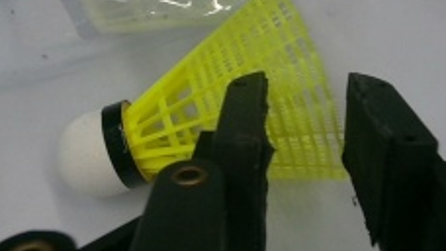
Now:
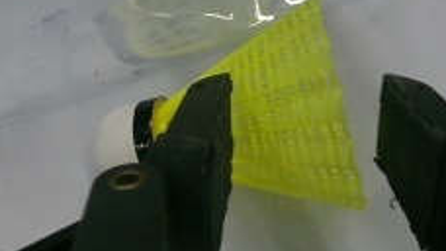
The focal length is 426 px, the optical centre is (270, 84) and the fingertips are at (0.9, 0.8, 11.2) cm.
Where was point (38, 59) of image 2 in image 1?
out of view
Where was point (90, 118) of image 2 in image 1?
[40, 104]
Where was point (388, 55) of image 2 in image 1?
[343, 49]
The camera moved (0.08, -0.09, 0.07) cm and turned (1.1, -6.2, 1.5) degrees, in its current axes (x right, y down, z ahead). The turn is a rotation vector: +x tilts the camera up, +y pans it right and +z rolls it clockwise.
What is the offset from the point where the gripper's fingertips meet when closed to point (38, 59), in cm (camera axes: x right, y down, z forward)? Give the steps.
Match in image 1: out of view, so can't triangulate
Estimated depth ≈ 16.6 cm
Right of the camera = (x - centre x) × depth / focal length = (38 - 270) × 16.6 / 426 = -9.0 cm
Down from the camera = (y - centre y) × depth / focal length = (59 - 84) × 16.6 / 426 = -1.0 cm
From the fingertips = (right, down, depth) - fingertips = (-9.0, -1.0, 16.6) - (0.9, 0.8, 11.2) = (-9.9, -1.8, 5.4) cm
If I closed now, would that point be between the fingertips? no
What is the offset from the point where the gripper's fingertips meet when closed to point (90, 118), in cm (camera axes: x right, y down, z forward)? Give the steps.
Match in image 1: (40, 104)
Lens distortion: small
Without the rotation = (40, 104) rotated by (-1.1, 6.2, -1.5) degrees = (97, 116)
Shift in x = 97 - 90 = 7 px, too small to triangulate
Estimated depth ≈ 15.3 cm
Right of the camera = (x - centre x) × depth / focal length = (90 - 270) × 15.3 / 426 = -6.5 cm
Down from the camera = (y - centre y) × depth / focal length = (118 - 84) × 15.3 / 426 = 1.2 cm
From the fingertips = (right, down, depth) - fingertips = (-6.5, 1.2, 15.3) - (0.9, 0.8, 11.2) = (-7.4, 0.4, 4.1) cm
If I closed now, would that point be between the fingertips? no
